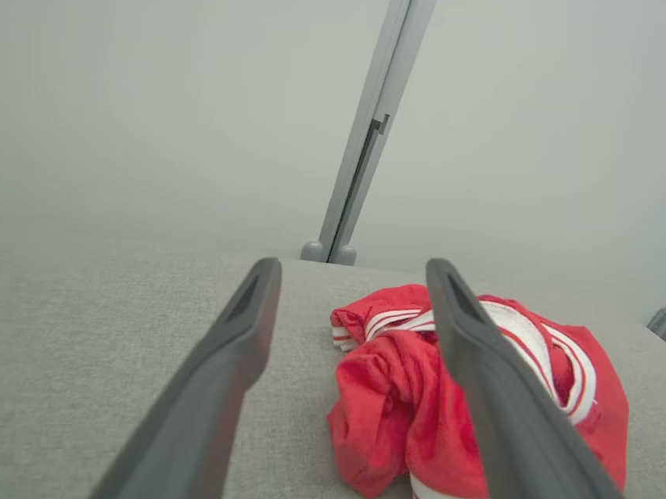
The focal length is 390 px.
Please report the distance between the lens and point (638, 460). Approximately 0.291 m
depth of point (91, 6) Approximately 0.503 m
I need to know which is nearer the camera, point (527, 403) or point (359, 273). Point (527, 403)
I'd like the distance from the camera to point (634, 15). Approximately 0.599 m
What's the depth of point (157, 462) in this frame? Approximately 0.058 m
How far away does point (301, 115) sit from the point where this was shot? Approximately 0.616 m
